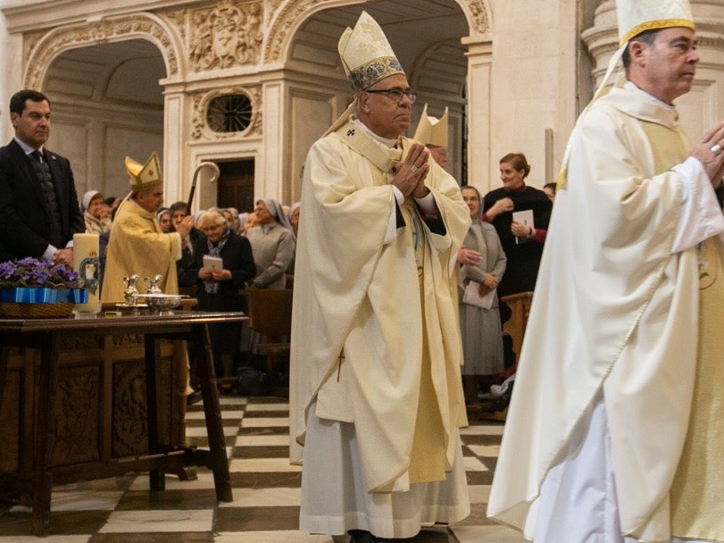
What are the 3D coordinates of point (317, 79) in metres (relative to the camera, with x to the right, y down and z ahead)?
(-0.49, -2.12, 13.51)

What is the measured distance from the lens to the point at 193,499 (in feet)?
17.0

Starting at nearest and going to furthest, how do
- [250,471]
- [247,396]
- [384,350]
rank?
[384,350], [250,471], [247,396]

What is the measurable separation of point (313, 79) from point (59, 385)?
28.0 feet

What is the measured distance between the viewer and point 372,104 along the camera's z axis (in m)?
4.43

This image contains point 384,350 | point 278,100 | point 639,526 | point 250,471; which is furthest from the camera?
point 278,100

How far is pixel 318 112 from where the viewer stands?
1366 centimetres

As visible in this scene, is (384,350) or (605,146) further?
(384,350)

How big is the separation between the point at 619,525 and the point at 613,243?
72 centimetres

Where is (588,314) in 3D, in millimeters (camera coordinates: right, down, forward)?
(594, 113, 3225)

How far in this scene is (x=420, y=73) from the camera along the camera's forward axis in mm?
14888

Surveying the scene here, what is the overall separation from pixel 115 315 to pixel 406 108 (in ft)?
4.76

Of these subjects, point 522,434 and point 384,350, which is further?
point 384,350

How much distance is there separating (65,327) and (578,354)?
2.06 m

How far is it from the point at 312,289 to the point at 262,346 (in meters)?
4.89

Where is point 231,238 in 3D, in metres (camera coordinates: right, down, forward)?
(-1.04, -0.26, 9.87)

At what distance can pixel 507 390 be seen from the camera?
7837 mm

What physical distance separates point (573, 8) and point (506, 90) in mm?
945

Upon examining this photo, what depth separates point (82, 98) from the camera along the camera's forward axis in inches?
643

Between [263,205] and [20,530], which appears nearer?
[20,530]

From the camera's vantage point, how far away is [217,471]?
5.09m

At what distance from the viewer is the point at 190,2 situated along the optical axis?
45.4ft

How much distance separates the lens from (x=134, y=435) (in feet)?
18.8
